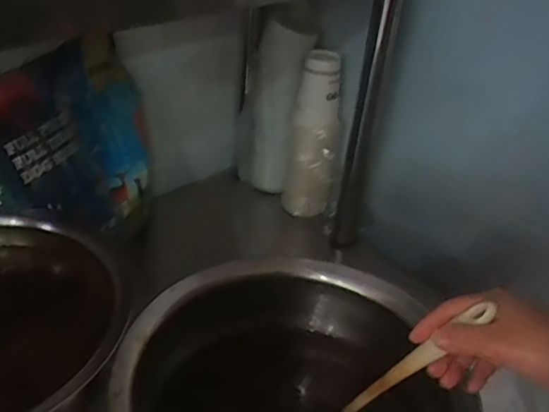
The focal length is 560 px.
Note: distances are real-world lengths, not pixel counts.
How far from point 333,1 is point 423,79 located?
160 mm

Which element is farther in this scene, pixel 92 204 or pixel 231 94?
pixel 231 94

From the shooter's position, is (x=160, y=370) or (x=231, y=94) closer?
(x=160, y=370)

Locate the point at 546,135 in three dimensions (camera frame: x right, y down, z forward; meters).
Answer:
(0.334, -0.086, 0.694)

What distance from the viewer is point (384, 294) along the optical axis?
0.599 meters

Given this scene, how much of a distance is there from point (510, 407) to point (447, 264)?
336 millimetres

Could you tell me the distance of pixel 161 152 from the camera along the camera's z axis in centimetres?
103.2

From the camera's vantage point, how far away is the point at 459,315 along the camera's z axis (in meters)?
0.443

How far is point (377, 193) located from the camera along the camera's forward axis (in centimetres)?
89.5

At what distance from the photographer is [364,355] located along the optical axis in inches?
25.22

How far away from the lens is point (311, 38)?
32.17 inches

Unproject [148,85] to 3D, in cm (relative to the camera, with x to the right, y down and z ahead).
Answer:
(-21.2, -20.4, 95.2)

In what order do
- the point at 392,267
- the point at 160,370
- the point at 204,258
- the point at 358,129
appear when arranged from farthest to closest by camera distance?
the point at 204,258 → the point at 392,267 → the point at 358,129 → the point at 160,370

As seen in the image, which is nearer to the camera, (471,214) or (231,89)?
(471,214)

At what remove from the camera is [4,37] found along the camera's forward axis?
28.02 inches

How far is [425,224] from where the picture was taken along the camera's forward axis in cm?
89.8

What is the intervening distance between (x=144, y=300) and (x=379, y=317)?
0.382 metres

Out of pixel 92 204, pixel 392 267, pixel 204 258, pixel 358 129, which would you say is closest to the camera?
pixel 92 204

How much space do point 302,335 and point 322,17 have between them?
0.442 m

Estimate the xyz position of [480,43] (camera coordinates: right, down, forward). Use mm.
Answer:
(182, -143, 498)

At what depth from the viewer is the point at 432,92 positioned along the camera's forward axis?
73.2 centimetres

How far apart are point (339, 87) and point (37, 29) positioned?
1.368 feet

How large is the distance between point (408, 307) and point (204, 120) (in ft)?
1.806
